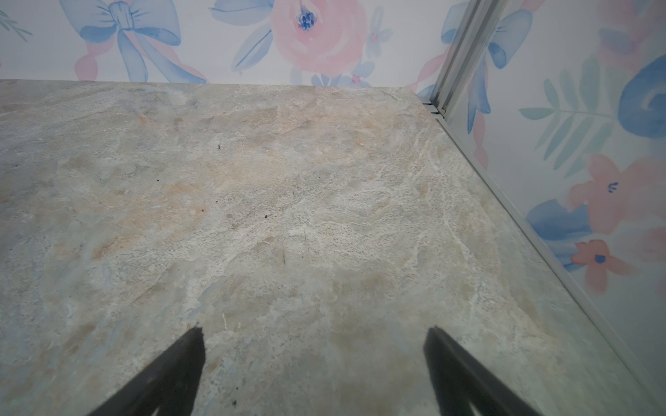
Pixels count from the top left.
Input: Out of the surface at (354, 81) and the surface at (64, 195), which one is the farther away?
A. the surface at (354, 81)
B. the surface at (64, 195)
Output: A
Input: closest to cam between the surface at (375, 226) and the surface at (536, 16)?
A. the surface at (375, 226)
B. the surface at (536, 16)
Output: A
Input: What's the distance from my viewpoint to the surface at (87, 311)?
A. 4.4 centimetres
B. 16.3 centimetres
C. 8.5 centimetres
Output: B
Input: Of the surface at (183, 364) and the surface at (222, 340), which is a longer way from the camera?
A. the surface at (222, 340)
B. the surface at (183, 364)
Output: A
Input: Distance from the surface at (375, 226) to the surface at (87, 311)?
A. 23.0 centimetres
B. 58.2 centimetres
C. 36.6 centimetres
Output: A
